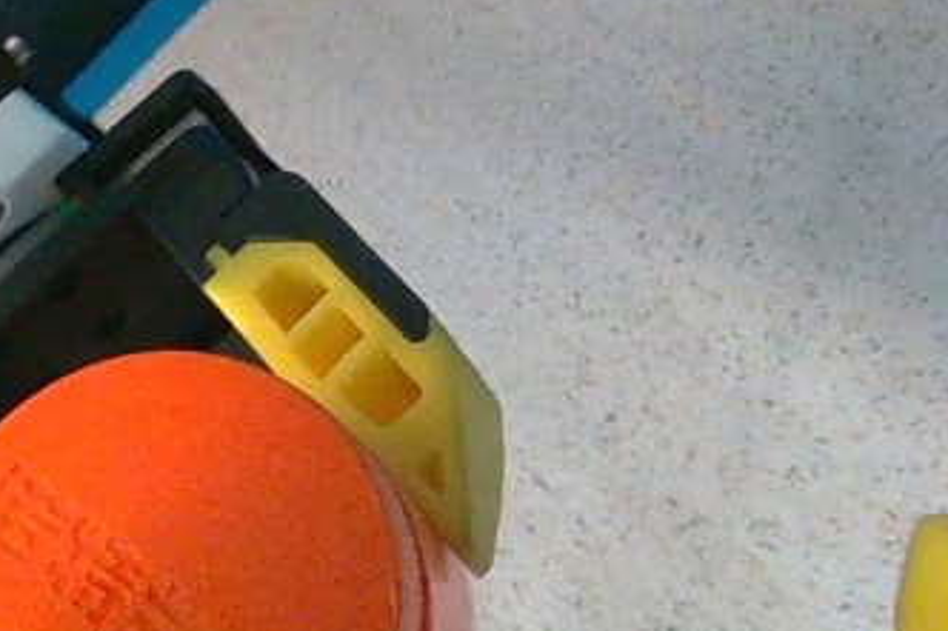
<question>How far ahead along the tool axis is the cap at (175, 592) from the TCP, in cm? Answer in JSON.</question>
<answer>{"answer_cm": 0.8}</answer>
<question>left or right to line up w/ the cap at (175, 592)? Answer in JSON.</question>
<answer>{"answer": "left"}</answer>
